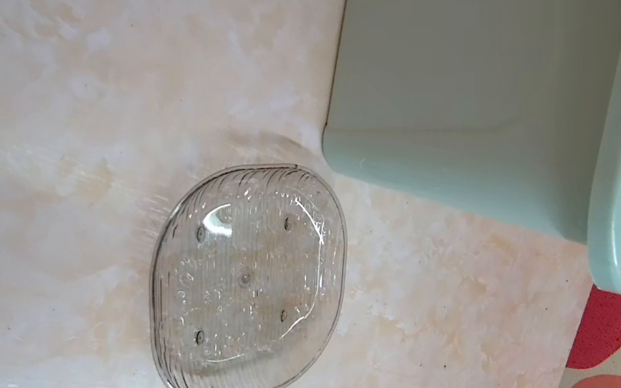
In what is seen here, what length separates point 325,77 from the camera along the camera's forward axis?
0.32 metres

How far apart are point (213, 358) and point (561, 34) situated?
0.25 m

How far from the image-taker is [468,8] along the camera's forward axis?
0.24 meters

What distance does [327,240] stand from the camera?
13.51 inches

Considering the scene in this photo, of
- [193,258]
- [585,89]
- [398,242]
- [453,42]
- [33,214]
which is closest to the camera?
[585,89]

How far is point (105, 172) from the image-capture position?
0.770 feet

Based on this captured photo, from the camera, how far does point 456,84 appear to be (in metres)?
0.24

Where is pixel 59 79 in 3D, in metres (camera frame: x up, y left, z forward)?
(0.050, 0.119, 0.216)

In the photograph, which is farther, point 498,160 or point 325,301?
point 325,301

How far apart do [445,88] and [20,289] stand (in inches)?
9.17

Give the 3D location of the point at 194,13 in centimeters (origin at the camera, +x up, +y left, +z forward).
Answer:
(9.1, 6.4, 25.5)

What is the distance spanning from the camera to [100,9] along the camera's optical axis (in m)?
0.22

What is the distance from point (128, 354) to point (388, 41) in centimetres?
23.0

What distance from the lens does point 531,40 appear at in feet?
0.69

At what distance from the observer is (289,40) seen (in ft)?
0.98

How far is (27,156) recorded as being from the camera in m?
0.21

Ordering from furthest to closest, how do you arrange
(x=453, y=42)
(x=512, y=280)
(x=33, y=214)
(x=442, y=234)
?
(x=512, y=280), (x=442, y=234), (x=453, y=42), (x=33, y=214)

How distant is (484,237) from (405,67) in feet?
0.91

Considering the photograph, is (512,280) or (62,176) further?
(512,280)

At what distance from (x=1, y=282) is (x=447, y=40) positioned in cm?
24.9

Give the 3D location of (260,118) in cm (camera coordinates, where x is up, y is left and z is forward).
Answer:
(4.3, 3.2, 29.1)

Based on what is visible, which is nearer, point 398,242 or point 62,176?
point 62,176

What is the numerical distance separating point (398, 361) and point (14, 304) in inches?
12.73
